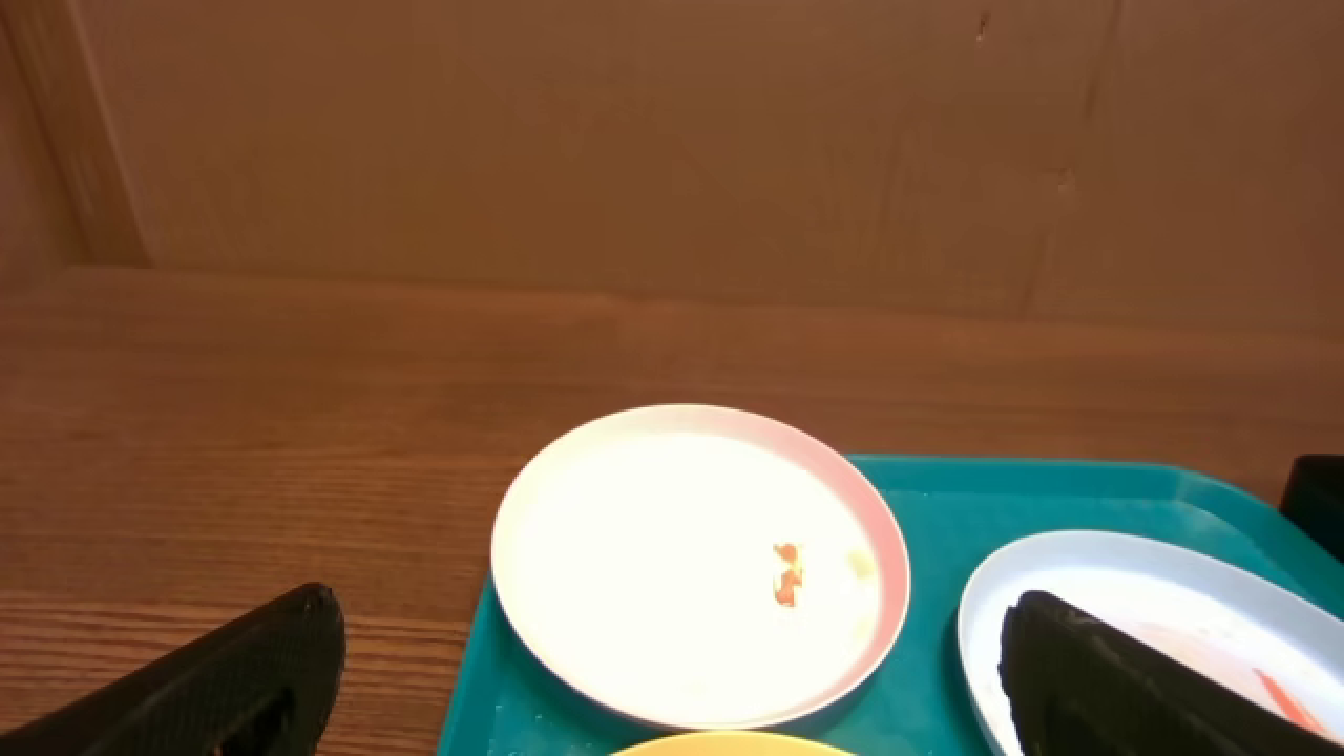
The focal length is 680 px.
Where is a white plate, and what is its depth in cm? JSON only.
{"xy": [656, 505], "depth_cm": 35.2}
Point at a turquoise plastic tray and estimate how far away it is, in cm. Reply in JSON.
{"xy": [969, 505], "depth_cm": 38.3}
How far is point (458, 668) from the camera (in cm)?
27.8
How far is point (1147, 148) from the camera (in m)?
0.556
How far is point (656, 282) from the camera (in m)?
0.616
